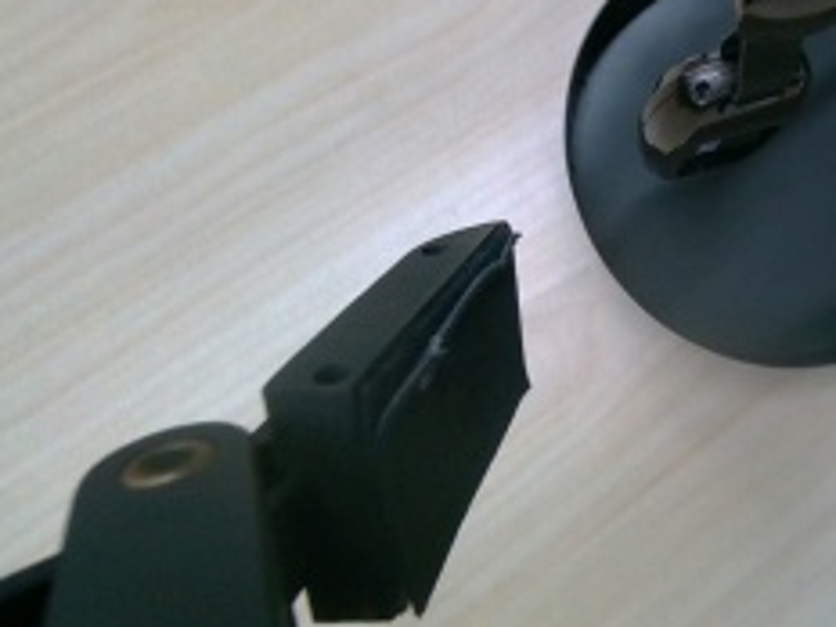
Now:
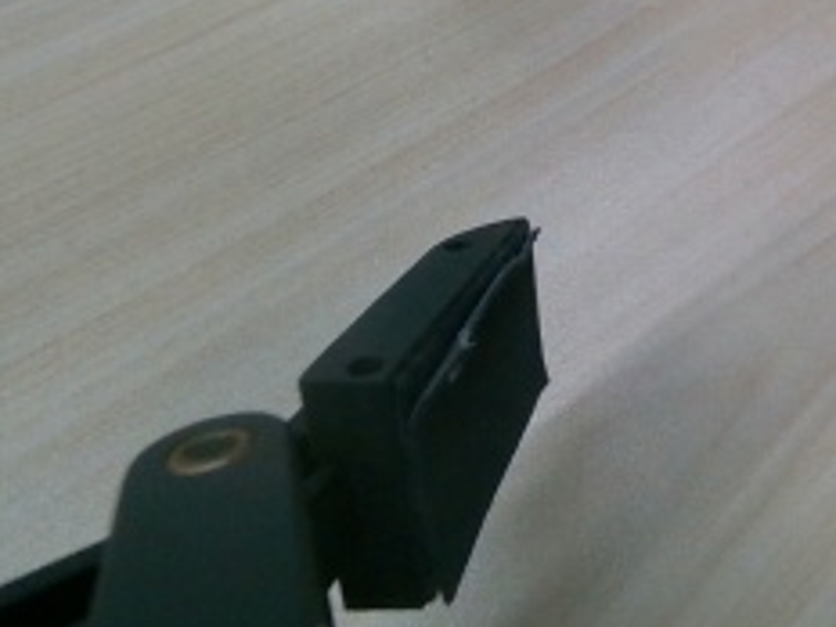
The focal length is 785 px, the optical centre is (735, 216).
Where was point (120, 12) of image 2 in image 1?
[562, 505]
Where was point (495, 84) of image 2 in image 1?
[771, 543]
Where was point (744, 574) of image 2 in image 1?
out of view
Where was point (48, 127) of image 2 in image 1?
[542, 588]
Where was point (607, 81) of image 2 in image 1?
[835, 536]
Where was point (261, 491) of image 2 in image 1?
on the gripper
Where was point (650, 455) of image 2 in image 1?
out of view
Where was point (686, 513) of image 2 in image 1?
out of view
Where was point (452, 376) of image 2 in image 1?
on the gripper
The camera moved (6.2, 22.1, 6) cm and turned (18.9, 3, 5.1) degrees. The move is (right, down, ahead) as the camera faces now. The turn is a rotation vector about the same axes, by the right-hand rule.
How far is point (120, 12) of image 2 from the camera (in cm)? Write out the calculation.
Same point in image 1: (562, 505)
Lens distortion: small
Corrected for the turn = (562, 505) rotated by (-18.9, -3, -5.1) degrees = (522, 883)
Disparity in y = 883 − 12 = 871 px
Pixels from centre = 883 − 216 = 667 px
Depth = (focal length × move down − pixels from centre × move ahead) / disparity = (785 × 22.1 − 667 × 6) / 871 = (17348.5 − 4002) / 871 = 13346.5 / 871 = 15.3 cm
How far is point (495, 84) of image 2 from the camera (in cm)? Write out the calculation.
Same point in image 1: (771, 543)
Lens distortion: small
Corrected for the turn = (771, 543) rotated by (-18.9, -3, -5.1) degrees = (782, 905)
Disparity in y = 905 − 84 = 821 px
Pixels from centre = 905 − 216 = 689 px
Depth = (focal length × move down − pixels from centre × move ahead) / disparity = (785 × 22.1 − 689 × 6) / 821 = (17348.5 − 4134) / 821 = 13214.5 / 821 = 16.1 cm
